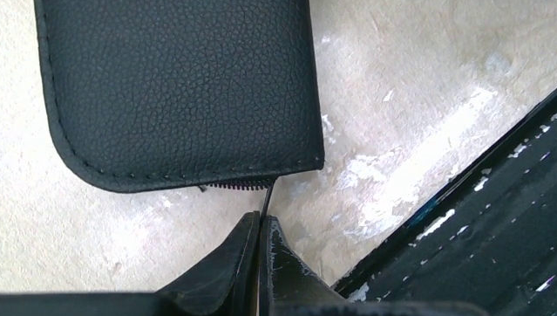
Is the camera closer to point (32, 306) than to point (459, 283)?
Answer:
yes
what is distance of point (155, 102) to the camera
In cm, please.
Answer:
12.5 cm
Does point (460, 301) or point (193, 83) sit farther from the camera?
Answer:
point (460, 301)
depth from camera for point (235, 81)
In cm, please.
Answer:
12.5 cm
